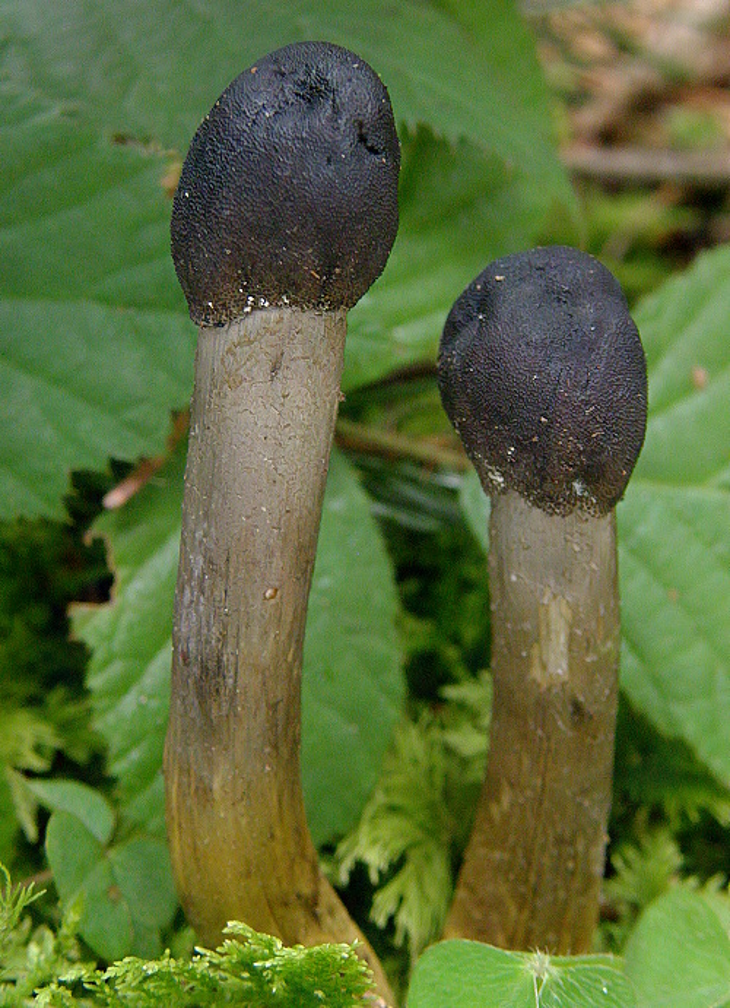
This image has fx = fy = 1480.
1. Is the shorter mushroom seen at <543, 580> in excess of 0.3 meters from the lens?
no
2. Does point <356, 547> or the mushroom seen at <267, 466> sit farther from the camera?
I'd go with point <356, 547>.
